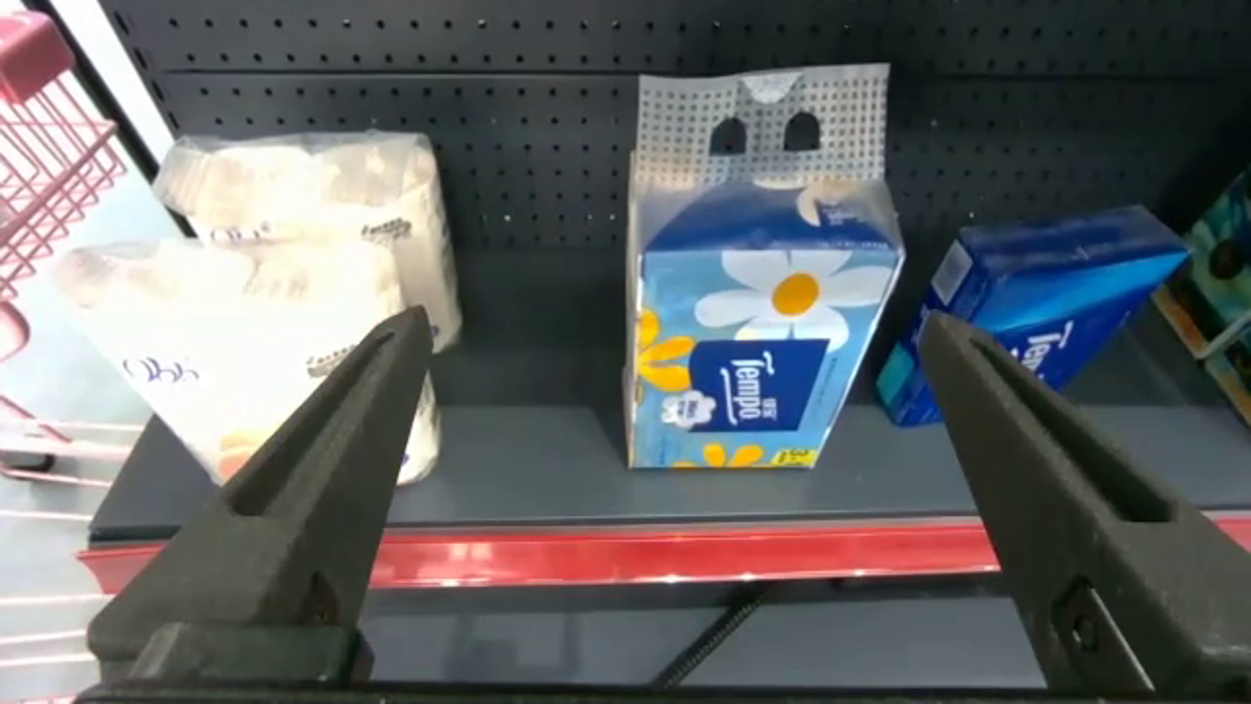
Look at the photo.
The blue-and-white tissue pack at <767, 251> measures 13.8 cm across.
